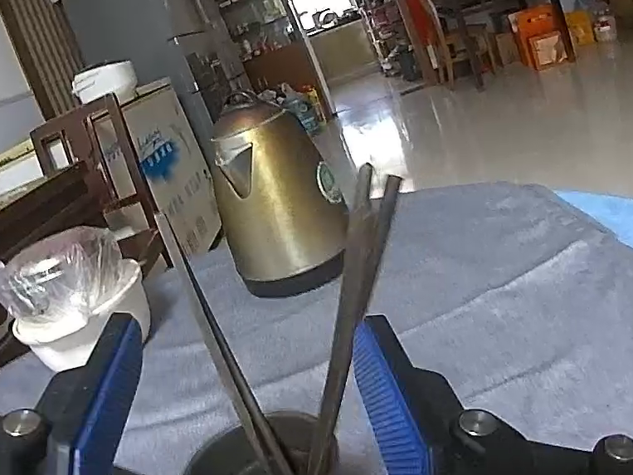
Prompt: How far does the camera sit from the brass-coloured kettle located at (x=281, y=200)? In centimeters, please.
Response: About 55.8 centimeters.

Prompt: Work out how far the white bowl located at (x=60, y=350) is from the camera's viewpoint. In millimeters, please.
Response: Close to 537 millimeters.

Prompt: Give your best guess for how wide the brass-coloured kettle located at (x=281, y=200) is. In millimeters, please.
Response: About 137 millimeters.

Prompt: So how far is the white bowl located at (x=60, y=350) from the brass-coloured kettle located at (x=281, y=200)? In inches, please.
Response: My estimate is 12.0 inches.

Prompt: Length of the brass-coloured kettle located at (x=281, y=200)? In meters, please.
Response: 0.239 meters end to end.

